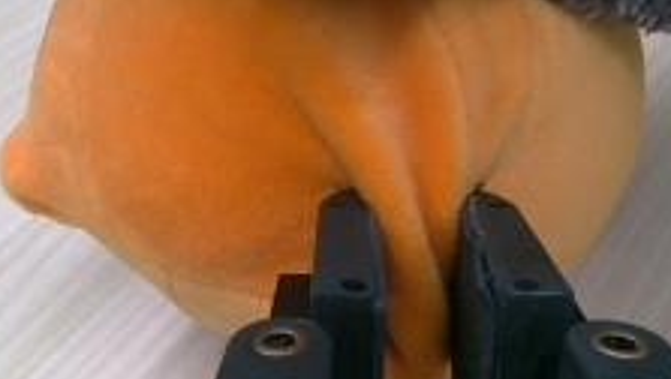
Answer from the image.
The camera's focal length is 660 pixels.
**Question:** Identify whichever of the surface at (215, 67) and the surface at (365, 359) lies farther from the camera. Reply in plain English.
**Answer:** That's the surface at (215, 67).

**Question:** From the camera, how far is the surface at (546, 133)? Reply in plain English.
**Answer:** Maybe 10.6 centimetres.

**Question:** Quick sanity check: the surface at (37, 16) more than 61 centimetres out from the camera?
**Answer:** No.

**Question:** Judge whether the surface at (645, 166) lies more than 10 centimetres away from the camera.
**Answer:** Yes.

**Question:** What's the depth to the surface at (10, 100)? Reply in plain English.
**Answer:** About 28.9 centimetres from the camera.

